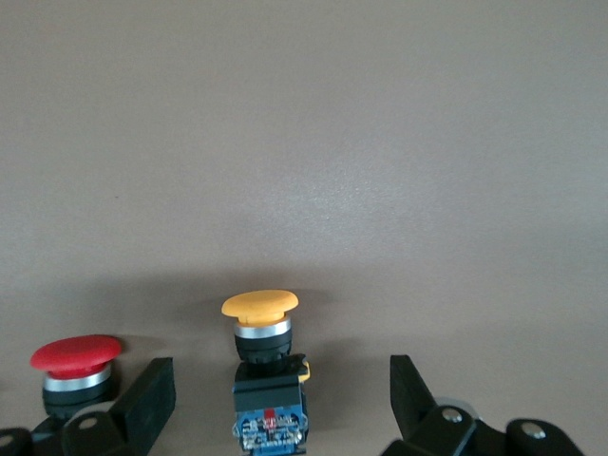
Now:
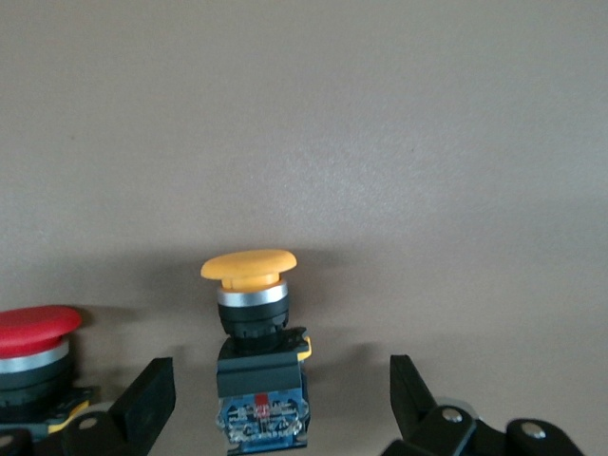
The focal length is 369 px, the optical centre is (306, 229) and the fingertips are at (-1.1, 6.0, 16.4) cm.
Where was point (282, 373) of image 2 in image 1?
[286, 392]
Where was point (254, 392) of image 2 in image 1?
[263, 407]
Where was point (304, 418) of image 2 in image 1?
[304, 429]
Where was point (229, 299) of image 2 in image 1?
[244, 332]
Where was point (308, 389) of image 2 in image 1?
[307, 405]
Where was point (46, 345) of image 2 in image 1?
[94, 369]
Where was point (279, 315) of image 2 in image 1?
[284, 345]
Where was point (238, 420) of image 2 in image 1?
[251, 431]
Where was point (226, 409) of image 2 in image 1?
[241, 422]
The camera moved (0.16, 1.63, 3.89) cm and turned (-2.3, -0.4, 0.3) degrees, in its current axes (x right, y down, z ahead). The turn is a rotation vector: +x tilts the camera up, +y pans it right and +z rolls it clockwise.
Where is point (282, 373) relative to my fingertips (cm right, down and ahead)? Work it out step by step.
Same point in image 1: (286, 392)
Lens distortion: small
With the camera's turn undone = (286, 392) rotated by (2.3, 0.4, -0.3) degrees = (290, 375)
Shift in x = 290 - 282 = 8 px, too small to triangulate
Estimated depth: about 15.0 cm
Right of the camera = (x - centre x) * depth / focal length = (282 - 306) * 15.0 / 369 = -1.0 cm
Down from the camera = (y - centre y) * depth / focal length = (373 - 229) * 15.0 / 369 = 5.9 cm
From the fingertips = (right, down, depth) - fingertips = (-1.0, 5.9, 15.0) - (-1.1, 6.0, 16.4) = (0.1, -0.1, -1.4) cm
Would the fingertips close on that exact spot? yes
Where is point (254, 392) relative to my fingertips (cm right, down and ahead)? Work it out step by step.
Same point in image 1: (263, 407)
Lens distortion: small, but there's too little parallax to triangulate reliably
Estimated depth: about 14.8 cm
Right of the camera = (x - centre x) * depth / focal length = (254 - 306) * 14.8 / 369 = -2.1 cm
Down from the camera = (y - centre y) * depth / focal length = (392 - 229) * 14.8 / 369 = 6.5 cm
From the fingertips = (right, down, depth) - fingertips = (-2.1, 6.5, 14.8) - (-1.1, 6.0, 16.4) = (-1.0, 0.5, -1.6) cm
Would the fingertips close on that exact spot? yes
